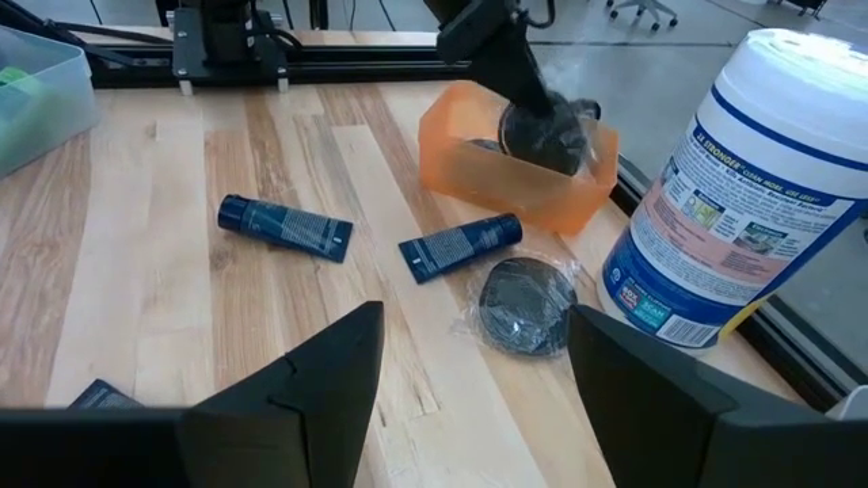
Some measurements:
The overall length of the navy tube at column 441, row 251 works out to 10 cm.
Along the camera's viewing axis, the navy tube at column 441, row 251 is 37 cm out.
